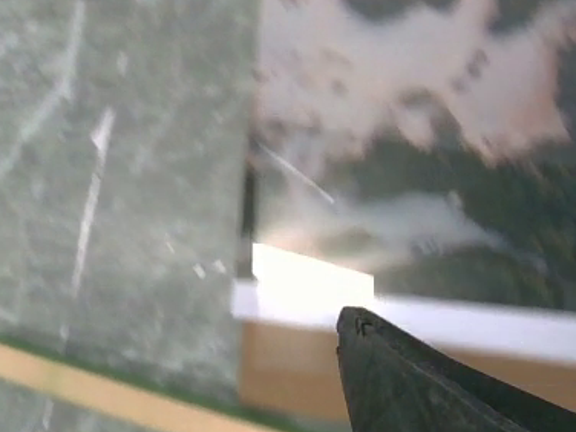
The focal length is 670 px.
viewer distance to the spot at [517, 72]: 276 mm
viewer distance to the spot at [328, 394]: 284 mm
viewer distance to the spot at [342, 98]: 296 mm
